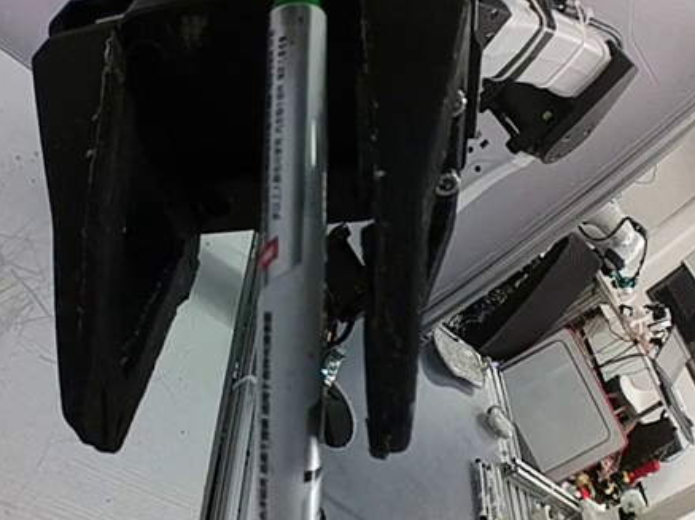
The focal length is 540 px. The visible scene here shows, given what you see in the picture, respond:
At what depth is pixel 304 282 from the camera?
77 millimetres

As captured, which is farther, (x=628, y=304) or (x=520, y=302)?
(x=628, y=304)

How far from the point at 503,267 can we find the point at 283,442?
79.0 centimetres

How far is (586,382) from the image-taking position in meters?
1.55

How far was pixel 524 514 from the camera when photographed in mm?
778

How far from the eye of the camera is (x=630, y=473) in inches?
145.84

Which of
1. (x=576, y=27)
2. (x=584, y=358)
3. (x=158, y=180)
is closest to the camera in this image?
(x=158, y=180)

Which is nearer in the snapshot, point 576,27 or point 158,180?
point 158,180

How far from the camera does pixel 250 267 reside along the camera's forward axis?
677mm

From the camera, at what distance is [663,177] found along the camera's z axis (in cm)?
469.3

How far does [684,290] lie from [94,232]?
6258mm

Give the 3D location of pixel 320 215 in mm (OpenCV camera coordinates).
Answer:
(-4, -7, 81)

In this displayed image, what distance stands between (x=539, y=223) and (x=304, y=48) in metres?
0.77

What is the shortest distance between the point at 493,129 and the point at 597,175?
1.198 ft

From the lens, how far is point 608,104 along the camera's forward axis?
1.290 ft

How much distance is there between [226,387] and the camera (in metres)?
0.52

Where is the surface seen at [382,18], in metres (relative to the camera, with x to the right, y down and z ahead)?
(0.007, -0.043, 0.091)

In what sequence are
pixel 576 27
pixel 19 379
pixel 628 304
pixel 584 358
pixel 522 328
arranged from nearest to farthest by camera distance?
pixel 576 27, pixel 19 379, pixel 522 328, pixel 584 358, pixel 628 304

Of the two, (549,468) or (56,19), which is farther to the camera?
(549,468)

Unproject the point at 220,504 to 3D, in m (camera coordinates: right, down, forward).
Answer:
(-0.105, 0.209, 0.420)

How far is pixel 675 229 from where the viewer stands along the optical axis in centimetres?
496.3

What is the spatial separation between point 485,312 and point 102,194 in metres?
1.28

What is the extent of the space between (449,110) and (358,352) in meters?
0.67
